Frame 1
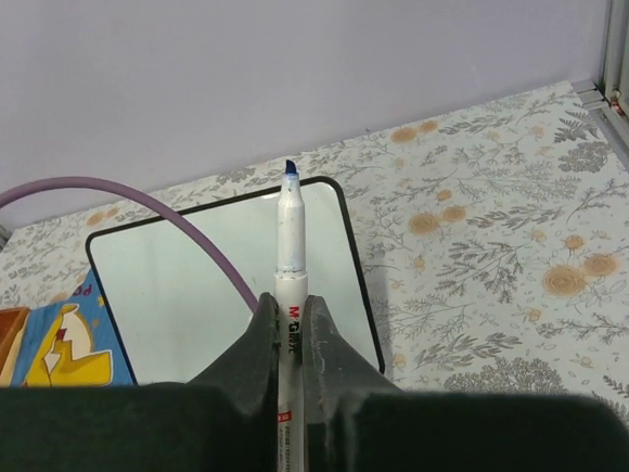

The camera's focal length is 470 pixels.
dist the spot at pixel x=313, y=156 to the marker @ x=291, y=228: 27 inches.
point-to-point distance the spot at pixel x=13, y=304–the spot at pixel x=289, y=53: 25 inches.
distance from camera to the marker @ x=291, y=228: 5 inches.
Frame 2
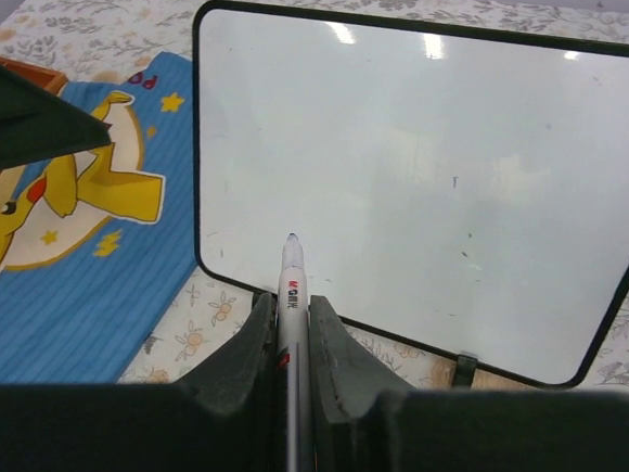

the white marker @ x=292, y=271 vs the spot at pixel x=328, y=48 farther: The spot at pixel x=328, y=48.
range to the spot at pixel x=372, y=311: 14 inches.
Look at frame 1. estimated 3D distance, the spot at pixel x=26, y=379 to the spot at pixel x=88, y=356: 4 inches.
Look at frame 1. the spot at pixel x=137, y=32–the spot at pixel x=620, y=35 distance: 27 inches.
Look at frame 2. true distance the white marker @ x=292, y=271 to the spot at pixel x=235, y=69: 8 inches.
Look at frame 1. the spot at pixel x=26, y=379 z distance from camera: 25 inches.
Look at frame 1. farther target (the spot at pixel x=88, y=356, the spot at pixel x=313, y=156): The spot at pixel x=313, y=156.
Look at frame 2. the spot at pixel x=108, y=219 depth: 18 inches.
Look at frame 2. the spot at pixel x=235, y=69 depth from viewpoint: 12 inches.
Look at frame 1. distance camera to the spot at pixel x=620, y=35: 26 inches.
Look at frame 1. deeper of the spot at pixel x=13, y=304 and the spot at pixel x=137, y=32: The spot at pixel x=13, y=304.
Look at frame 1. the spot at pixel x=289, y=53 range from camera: 28 inches.
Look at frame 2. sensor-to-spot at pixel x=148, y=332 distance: 15 inches.
